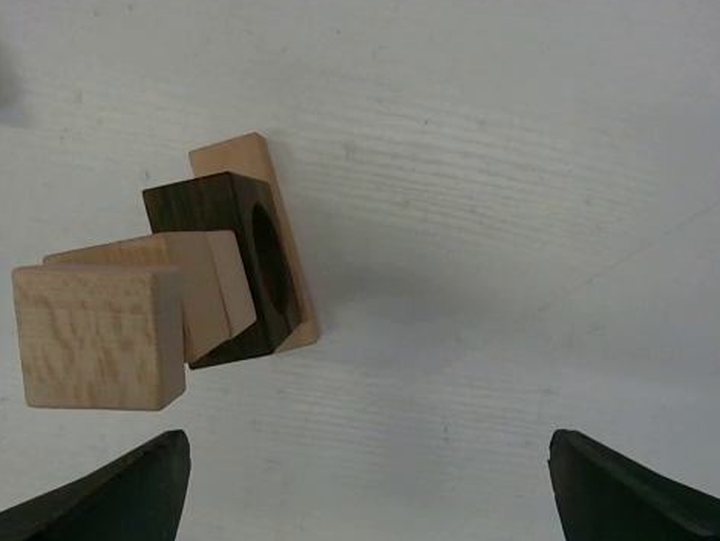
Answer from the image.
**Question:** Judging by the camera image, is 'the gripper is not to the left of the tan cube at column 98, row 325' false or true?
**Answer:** true

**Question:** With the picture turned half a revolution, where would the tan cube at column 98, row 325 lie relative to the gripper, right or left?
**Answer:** right

